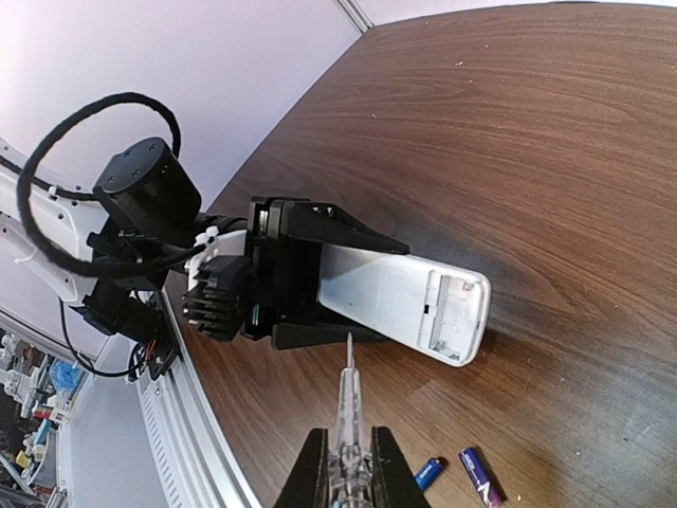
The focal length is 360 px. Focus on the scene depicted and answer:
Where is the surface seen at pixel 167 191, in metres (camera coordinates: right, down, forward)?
(-0.121, -0.042, 0.224)

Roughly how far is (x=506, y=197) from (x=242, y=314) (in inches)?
8.82

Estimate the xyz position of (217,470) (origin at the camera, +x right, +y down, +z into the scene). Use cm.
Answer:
(-12.7, 21.9, 29.9)

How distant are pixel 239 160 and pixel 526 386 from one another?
0.669 meters

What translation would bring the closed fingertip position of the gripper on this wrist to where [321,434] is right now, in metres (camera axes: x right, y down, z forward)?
(-0.007, -0.008, -0.008)

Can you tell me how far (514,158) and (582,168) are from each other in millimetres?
65

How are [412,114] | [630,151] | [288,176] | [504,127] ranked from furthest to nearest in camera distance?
1. [288,176]
2. [412,114]
3. [504,127]
4. [630,151]

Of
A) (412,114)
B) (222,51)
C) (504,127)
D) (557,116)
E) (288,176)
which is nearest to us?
(557,116)

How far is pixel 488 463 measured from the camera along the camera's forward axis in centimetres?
18.1

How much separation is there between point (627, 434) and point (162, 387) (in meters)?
0.512

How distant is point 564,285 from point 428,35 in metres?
0.496

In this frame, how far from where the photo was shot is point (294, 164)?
0.528m

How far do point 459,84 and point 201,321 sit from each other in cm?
39.8

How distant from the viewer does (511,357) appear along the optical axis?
20.9 cm

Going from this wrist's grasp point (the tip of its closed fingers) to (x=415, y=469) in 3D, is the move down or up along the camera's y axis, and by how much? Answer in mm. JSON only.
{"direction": "down", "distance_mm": 89}

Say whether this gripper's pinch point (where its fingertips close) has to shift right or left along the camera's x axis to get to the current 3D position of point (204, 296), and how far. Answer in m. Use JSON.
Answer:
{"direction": "left", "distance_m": 0.065}

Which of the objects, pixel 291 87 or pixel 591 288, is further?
pixel 291 87

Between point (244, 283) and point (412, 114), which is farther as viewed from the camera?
point (412, 114)

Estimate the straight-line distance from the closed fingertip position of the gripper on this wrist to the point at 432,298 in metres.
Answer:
0.120

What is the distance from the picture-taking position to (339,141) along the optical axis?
0.488 m

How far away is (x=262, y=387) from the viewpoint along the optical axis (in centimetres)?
32.6

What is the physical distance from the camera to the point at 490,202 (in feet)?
0.928

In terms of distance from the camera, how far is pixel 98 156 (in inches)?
21.51

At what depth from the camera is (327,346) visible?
306 mm

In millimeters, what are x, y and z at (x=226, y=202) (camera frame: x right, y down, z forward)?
(-208, -88, 613)

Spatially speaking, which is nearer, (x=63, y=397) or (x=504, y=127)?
(x=504, y=127)

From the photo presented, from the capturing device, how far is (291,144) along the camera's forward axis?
22.72 inches
